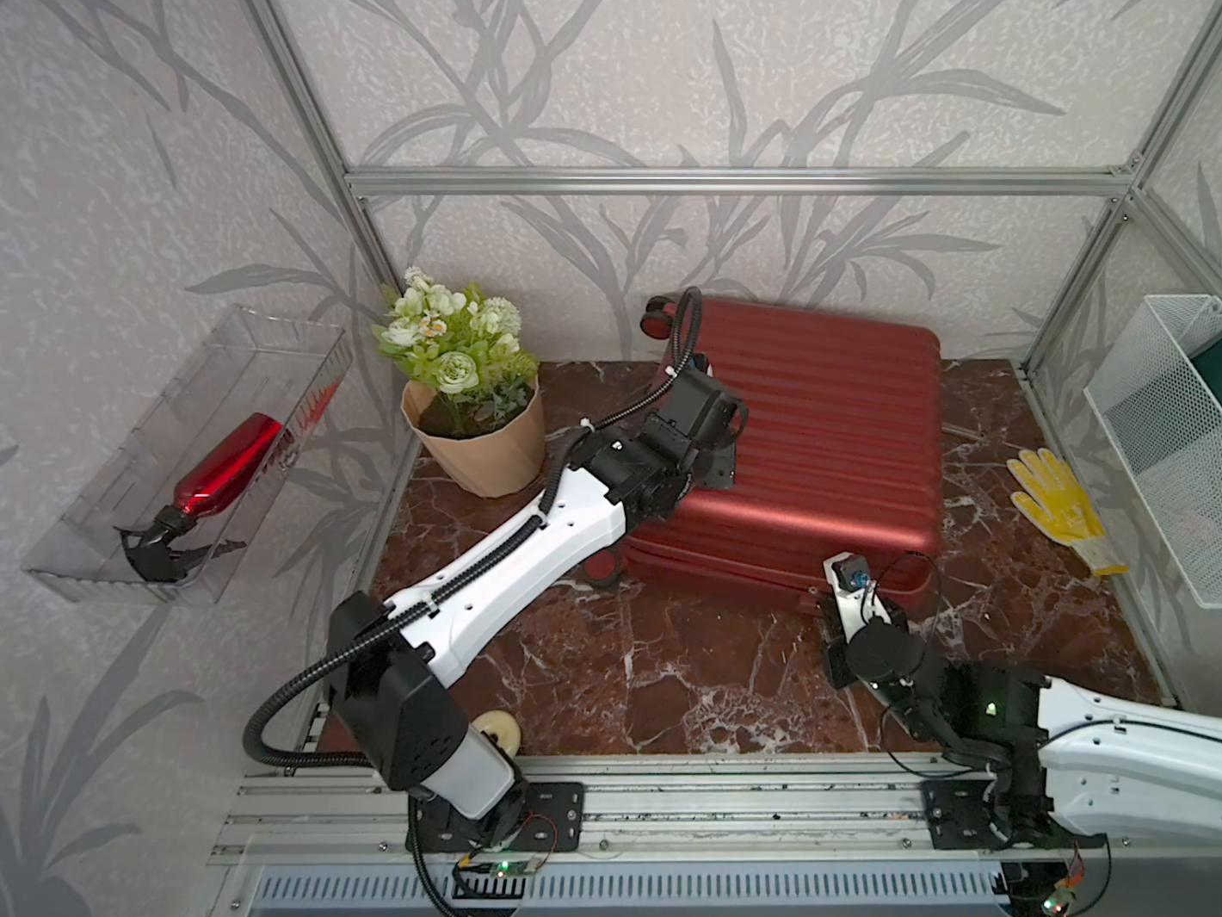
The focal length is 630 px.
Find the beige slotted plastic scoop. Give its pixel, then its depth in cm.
(957, 404), 117.8 cm
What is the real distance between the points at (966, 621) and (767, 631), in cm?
28.8
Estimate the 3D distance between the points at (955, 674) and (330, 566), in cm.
88.5
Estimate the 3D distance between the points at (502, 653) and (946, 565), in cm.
66.2
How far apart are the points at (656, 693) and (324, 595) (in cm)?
51.9
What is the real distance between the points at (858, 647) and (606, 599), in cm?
45.0
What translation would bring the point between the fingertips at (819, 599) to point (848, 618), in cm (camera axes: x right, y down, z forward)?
1.1, -1.0, -10.6
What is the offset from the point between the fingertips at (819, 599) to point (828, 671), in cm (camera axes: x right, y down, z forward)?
-0.9, 4.8, -10.0
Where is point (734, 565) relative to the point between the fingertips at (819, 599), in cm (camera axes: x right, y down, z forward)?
-10.4, -3.7, 2.2
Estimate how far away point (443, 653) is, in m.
0.42
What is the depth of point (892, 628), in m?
0.58
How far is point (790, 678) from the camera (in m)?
0.86
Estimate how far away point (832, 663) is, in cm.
67.7
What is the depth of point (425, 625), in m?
0.43
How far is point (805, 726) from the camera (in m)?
0.82
